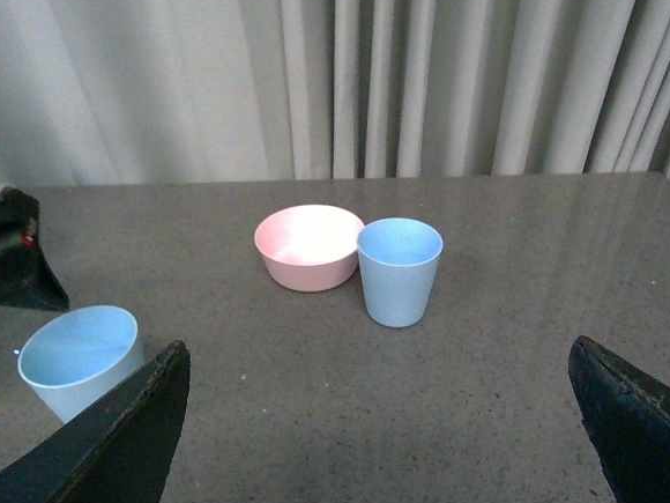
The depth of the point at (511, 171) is 28.2 inches.
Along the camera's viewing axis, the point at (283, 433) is 13.7 inches out.
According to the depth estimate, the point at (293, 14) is 22.1 inches from the camera.
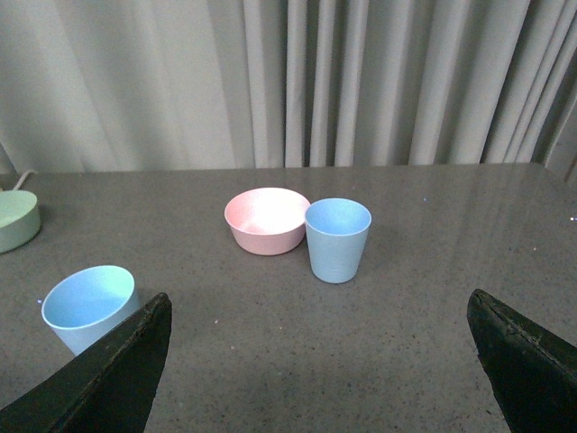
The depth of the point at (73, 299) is 13.6 inches.
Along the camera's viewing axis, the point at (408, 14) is 22.3 inches out.
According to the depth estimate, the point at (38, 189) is 26.0 inches from the camera.
